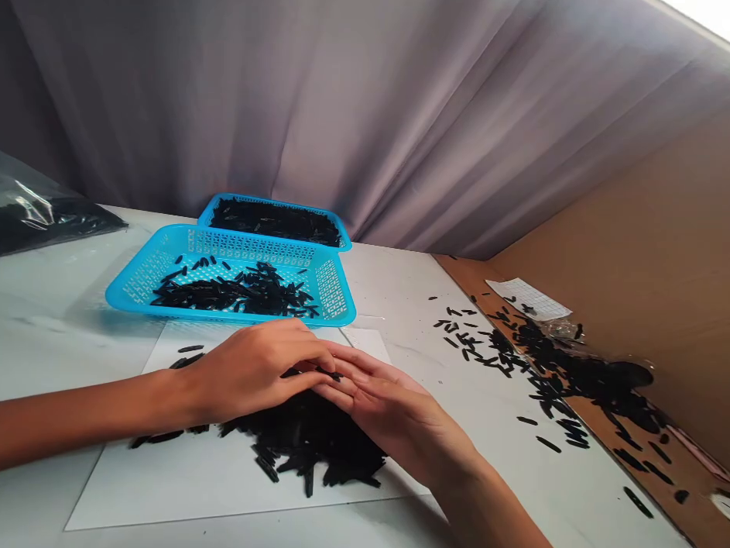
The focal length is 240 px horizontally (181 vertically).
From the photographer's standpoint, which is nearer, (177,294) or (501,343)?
(177,294)

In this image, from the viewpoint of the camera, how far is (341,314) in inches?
12.65

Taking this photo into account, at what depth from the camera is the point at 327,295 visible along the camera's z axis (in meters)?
0.369

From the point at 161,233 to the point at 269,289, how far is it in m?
0.189

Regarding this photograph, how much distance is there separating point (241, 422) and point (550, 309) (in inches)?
25.70

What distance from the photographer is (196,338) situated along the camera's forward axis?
0.807ft

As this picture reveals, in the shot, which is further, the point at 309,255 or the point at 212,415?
the point at 309,255

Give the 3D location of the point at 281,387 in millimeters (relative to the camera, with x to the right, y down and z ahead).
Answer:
(-64, 117, 181)

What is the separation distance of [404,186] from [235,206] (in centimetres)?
33.9

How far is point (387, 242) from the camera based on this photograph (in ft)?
2.101

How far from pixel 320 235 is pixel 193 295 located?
0.870ft

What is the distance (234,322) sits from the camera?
11.19 inches

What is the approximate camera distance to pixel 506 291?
2.187 feet

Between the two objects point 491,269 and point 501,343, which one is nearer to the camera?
point 501,343

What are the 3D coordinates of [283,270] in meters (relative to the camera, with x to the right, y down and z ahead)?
(-0.144, -0.008, 0.408)

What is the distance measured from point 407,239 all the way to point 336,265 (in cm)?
30.8

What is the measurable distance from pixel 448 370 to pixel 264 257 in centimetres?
35.6

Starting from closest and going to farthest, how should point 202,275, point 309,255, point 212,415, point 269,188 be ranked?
point 212,415, point 202,275, point 309,255, point 269,188

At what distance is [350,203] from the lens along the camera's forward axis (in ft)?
1.728

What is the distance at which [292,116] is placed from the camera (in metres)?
0.366

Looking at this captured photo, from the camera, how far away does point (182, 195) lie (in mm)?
405

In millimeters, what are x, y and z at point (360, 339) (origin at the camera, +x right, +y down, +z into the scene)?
(-10, 122, 359)

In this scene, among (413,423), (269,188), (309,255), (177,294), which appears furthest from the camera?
(269,188)
